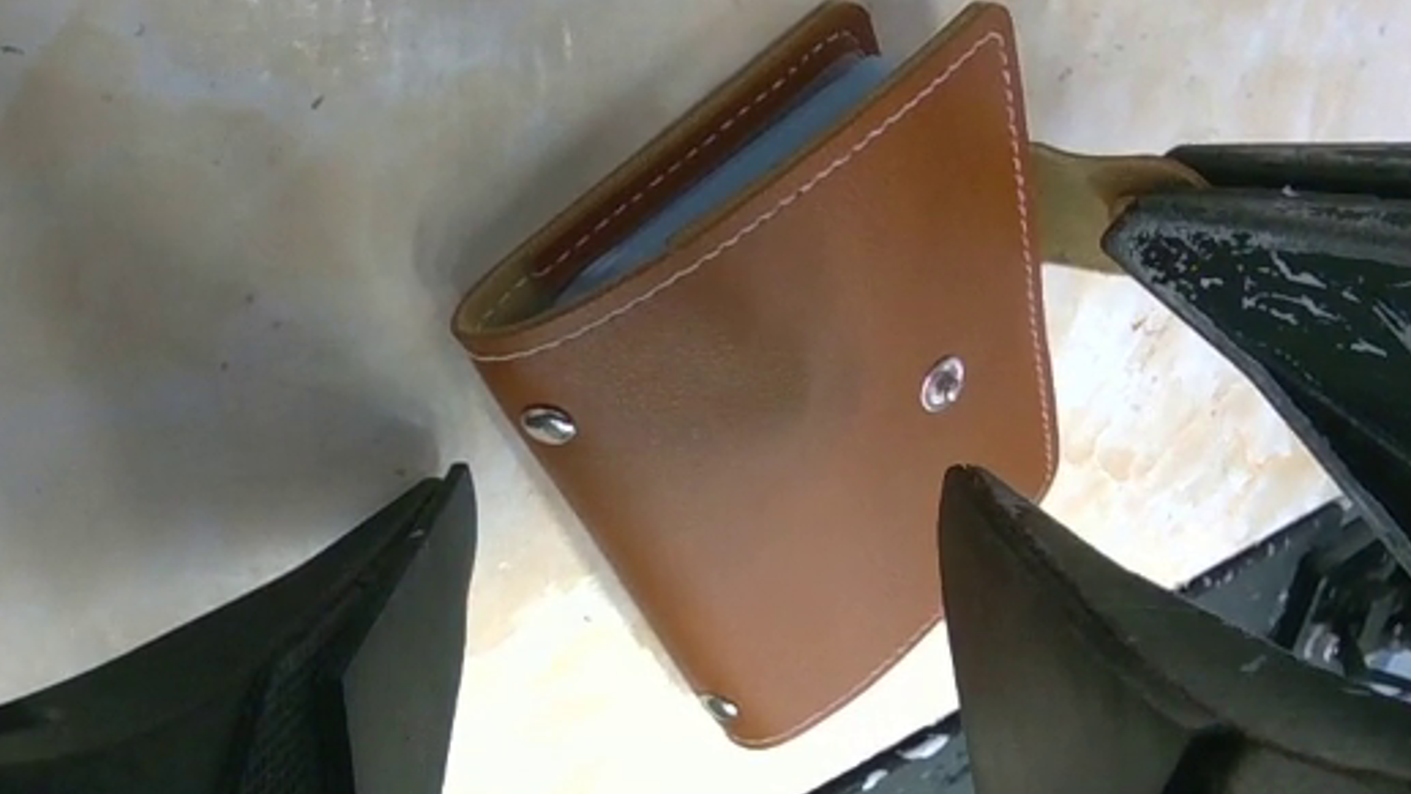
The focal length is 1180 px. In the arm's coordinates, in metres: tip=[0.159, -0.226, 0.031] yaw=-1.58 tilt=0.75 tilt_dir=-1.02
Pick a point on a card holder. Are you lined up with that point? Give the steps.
Card holder: at (781, 358)
Going straight down, the gripper lands at: (670, 473)
Error right in the image ≈ 0.017 m
Error up in the image ≈ 0.013 m
Image right, in the arm's axes = (cos(yaw), sin(yaw)) = (cos(-1.58), sin(-1.58)) = (-0.009, -1.000)
Image up, in the arm's axes = (-sin(yaw), cos(yaw)) = (1.000, -0.009)
Move = error right · image right + error up · image up = 0.017 · (-0.009, -1.000) + 0.013 · (1.000, -0.009) = (0.013, -0.017) m
Goal = tip + move = (0.159, -0.226) + (0.013, -0.017) = (0.172, -0.243) m
Length of the move = √(0.013² + (-0.017)²) = 0.021 m
Lined up (within 0.02 m)? 0.021 ≥ 0.02, so no
